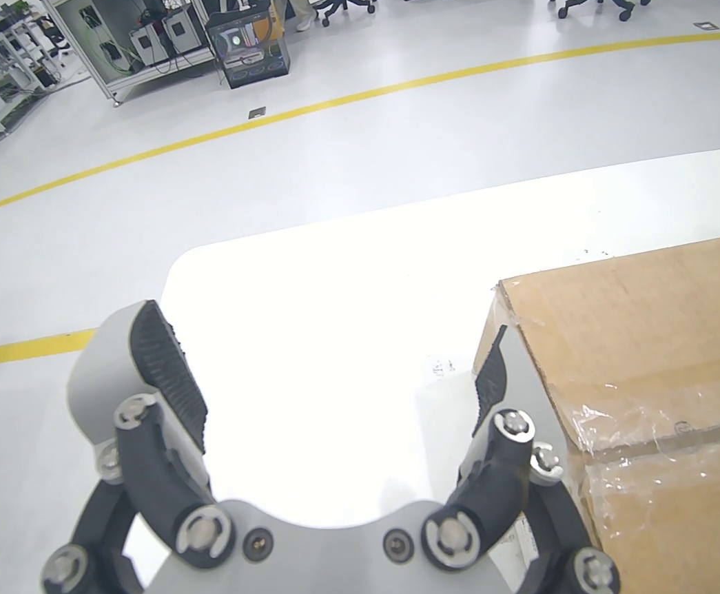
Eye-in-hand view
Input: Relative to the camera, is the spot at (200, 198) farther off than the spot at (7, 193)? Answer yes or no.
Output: No
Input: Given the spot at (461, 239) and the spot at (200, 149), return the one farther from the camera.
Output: Farther: the spot at (200, 149)
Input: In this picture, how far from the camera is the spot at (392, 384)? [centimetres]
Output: It's 34 centimetres away.
